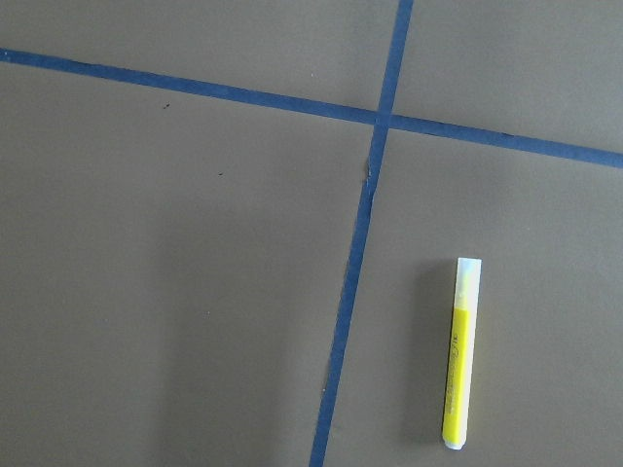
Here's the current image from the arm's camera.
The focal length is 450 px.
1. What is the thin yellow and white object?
It looks like a pen or highlighter.
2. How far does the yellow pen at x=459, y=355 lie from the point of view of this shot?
It's about 12.6 in away.
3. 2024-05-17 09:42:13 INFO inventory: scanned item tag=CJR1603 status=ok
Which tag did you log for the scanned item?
CJR1603
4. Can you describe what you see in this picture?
A slim, pen-like object lies on a grey surface crossed by two dark blue lines.
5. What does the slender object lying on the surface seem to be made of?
It seems to be made of plastic.
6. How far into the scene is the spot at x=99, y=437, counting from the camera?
About 13.4 in from the camera.
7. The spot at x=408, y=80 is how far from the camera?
It's 12.8 in away.
